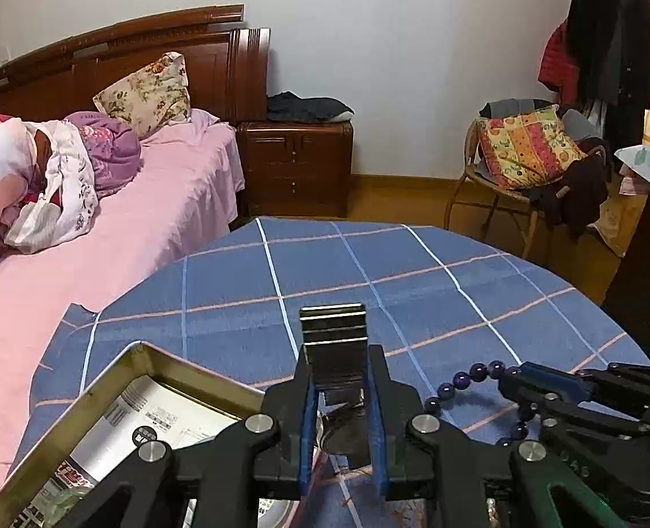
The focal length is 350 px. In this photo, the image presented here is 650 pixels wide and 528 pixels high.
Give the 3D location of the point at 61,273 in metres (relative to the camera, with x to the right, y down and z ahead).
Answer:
(-0.542, 0.019, 0.576)

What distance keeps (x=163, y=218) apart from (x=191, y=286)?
0.544 m

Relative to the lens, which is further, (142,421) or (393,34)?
(393,34)

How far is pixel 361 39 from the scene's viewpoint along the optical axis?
1612 mm

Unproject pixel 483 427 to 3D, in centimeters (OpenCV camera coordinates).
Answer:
(11.8, 12.2, 22.4)

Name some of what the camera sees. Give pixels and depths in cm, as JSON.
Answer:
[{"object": "silver watch", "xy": [335, 334], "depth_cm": 10.3}, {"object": "tin box", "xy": [107, 401], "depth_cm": 19.8}]

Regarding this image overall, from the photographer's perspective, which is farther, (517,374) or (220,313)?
(220,313)

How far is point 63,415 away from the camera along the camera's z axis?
15.4 cm

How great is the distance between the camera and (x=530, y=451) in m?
0.061

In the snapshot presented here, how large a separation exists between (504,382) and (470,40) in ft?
6.890

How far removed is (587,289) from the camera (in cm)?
135.5

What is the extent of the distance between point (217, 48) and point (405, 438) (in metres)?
1.809

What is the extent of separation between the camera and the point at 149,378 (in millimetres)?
238

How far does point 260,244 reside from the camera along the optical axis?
39.6 cm

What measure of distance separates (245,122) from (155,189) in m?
0.793

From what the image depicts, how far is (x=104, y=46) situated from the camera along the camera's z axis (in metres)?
1.339

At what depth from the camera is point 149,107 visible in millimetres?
1283

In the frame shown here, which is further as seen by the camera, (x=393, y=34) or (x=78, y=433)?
(x=393, y=34)
